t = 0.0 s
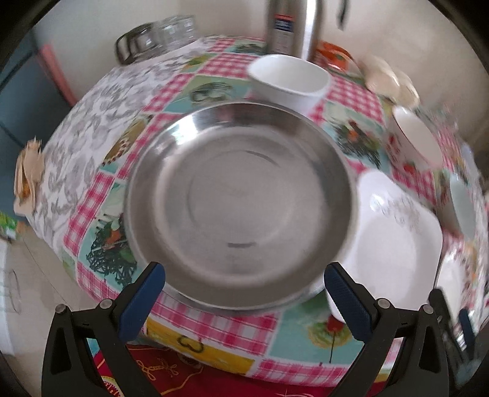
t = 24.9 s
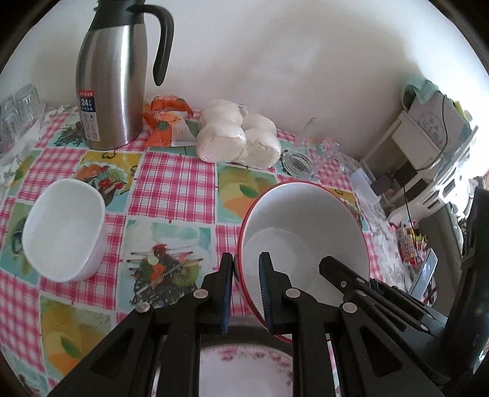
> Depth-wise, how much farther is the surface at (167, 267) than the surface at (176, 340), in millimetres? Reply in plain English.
That's about 152 millimeters.
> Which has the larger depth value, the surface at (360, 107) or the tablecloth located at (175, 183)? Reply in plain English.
The surface at (360, 107) lies farther out.
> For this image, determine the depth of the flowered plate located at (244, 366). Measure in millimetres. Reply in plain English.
About 142 millimeters from the camera.
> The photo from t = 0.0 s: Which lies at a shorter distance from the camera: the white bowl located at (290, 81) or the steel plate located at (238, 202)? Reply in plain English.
The steel plate, I think.
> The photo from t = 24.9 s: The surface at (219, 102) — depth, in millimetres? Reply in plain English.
It's 312 millimeters away.
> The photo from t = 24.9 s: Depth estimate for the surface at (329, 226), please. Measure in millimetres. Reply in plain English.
Close to 154 millimeters.
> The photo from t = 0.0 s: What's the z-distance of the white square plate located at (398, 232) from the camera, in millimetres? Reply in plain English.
It's 173 millimeters away.
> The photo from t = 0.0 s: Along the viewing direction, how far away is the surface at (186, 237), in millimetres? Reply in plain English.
Roughly 181 millimeters from the viewpoint.
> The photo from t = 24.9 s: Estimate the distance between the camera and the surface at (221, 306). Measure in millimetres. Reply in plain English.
75 millimeters, roughly.
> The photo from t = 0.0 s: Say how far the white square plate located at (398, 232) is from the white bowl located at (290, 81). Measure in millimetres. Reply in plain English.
Somewhere around 272 millimeters.
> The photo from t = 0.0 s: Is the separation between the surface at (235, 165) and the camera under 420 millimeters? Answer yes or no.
yes
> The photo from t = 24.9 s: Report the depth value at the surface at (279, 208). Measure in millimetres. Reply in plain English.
The depth is 150 millimeters.
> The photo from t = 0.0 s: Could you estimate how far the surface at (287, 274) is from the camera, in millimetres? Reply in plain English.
I'd say 163 millimeters.
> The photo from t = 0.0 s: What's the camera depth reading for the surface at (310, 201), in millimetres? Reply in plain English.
Roughly 194 millimeters from the viewpoint.
